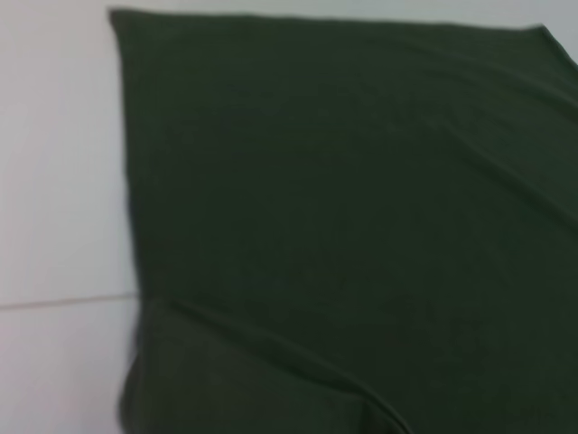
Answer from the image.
i need the depth for the flat shirt near <343, 181>
Answer:
442 mm
Please report the distance between the lens and the point at <313, 134>.
Answer:
477 mm
What's the camera's distance to the point at <302, 18>?
Answer:
612 mm
I'd like the distance from the camera to the point at <377, 77>.
Answer:
557 mm
